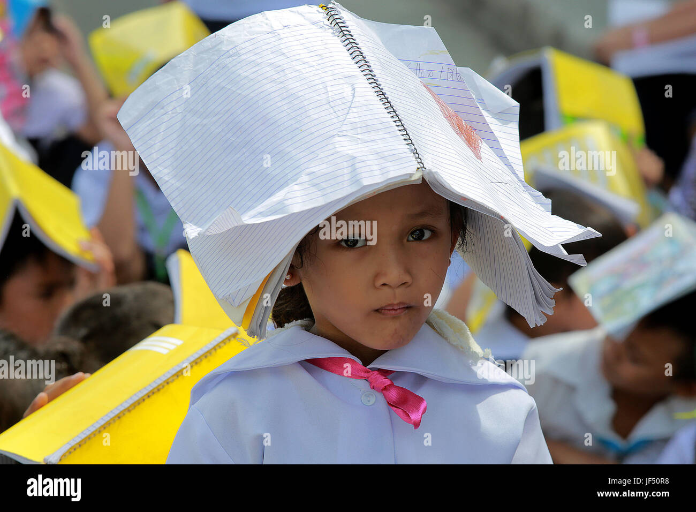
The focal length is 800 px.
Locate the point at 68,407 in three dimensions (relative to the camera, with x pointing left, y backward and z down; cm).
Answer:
(49, -140, 27)

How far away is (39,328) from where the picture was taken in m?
2.66

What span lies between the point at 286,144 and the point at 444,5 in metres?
5.14

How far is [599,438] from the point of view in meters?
2.38

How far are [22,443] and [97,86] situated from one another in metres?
2.75

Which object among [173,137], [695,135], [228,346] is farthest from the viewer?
[695,135]

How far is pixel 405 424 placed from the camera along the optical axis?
114 centimetres

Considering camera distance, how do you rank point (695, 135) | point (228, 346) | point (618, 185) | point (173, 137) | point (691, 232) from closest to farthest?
point (173, 137) → point (228, 346) → point (691, 232) → point (618, 185) → point (695, 135)

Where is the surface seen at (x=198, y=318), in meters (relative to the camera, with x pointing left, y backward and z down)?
(0.32, -1.70, 0.13)

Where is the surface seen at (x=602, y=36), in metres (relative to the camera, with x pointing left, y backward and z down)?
(-1.41, -4.42, -1.22)

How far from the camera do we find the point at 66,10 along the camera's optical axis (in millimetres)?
4781

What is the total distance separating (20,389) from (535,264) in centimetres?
162

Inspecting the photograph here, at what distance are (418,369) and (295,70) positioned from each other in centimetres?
46

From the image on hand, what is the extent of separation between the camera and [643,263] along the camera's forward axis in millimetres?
2252

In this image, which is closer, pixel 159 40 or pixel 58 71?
pixel 159 40

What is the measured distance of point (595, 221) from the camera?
8.72 feet

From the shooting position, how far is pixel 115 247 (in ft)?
10.3

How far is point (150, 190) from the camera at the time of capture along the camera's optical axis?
3342 mm

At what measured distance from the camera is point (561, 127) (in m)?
3.14

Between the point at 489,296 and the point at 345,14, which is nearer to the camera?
the point at 345,14

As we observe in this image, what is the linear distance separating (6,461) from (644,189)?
2.70m

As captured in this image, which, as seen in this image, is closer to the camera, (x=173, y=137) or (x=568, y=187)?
(x=173, y=137)

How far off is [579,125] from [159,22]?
1.73 metres
